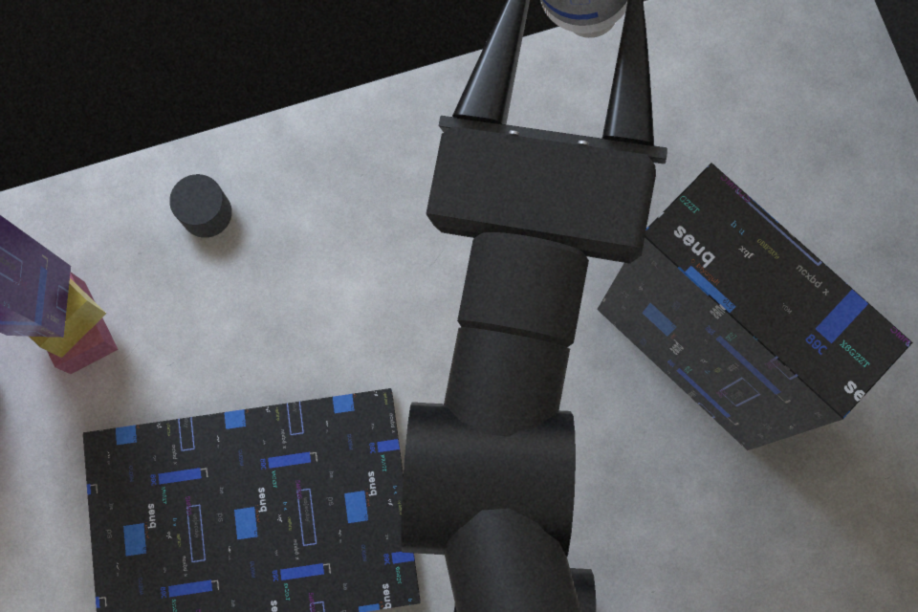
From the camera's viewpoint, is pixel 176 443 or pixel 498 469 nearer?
pixel 498 469

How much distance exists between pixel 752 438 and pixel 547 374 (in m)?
0.313

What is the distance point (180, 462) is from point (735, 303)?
41.1 centimetres

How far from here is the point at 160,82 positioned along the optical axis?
4.380ft

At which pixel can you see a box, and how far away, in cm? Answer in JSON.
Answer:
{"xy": [749, 316], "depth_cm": 63.1}

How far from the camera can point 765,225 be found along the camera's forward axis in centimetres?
64.2

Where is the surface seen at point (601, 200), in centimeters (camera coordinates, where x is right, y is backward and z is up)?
(6.7, -53.7, 5.0)

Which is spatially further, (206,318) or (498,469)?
(206,318)

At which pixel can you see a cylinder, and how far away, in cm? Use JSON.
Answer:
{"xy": [201, 206], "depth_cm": 82.8}

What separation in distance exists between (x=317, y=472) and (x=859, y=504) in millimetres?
390

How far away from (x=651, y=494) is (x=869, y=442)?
16.5cm

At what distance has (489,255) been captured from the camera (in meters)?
0.534

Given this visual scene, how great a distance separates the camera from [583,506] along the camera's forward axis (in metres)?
0.817

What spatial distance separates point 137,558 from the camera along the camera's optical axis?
79.6cm

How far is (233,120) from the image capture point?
59.01 inches

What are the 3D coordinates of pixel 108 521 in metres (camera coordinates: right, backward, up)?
(-0.248, -0.802, -0.152)

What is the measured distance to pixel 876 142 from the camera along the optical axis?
875 millimetres

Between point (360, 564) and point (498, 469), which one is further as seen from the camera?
point (360, 564)

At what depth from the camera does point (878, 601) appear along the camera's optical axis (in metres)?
0.804
